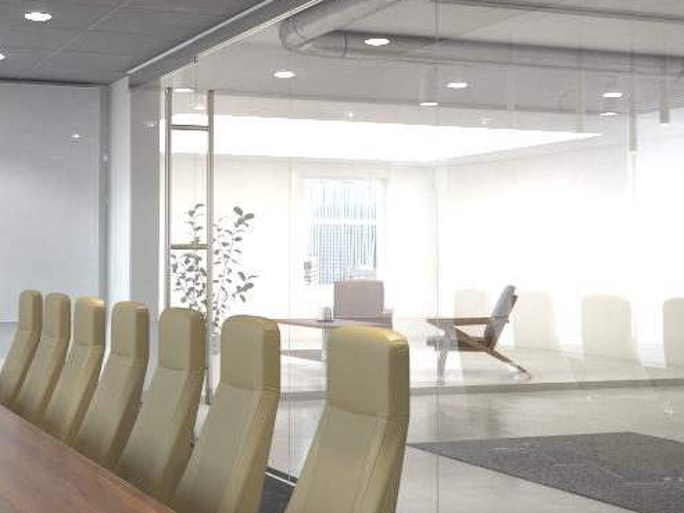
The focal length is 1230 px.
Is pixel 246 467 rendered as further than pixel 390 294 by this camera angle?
No

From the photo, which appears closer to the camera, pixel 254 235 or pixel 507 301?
pixel 507 301

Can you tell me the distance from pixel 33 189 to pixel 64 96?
3.40 feet

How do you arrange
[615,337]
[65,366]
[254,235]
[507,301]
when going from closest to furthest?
[615,337], [507,301], [65,366], [254,235]

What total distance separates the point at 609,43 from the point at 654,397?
1.52m

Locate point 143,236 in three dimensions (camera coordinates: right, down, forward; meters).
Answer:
(-1.90, -0.19, 11.71)

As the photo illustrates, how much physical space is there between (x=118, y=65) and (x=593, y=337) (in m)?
7.33

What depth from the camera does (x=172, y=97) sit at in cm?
1094

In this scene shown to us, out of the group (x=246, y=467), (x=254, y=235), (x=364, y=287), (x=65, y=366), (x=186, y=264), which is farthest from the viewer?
(x=186, y=264)

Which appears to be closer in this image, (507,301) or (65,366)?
(507,301)

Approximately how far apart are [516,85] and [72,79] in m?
7.55

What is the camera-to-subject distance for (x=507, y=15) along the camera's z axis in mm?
6157

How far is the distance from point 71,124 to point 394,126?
6.36 metres

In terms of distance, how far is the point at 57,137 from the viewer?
1263 centimetres

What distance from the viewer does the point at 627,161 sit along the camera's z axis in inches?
211

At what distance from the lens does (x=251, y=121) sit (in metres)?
9.21

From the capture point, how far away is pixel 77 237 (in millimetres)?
12722

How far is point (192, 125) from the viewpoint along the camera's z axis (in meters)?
10.4

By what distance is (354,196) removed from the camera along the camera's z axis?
7662 mm

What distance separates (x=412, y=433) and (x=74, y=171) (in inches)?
268

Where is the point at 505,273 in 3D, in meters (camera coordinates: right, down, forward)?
(0.80, 0.08, 6.17)

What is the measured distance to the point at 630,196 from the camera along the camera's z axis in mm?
5331

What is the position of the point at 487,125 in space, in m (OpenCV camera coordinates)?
(0.73, -0.67, 6.31)
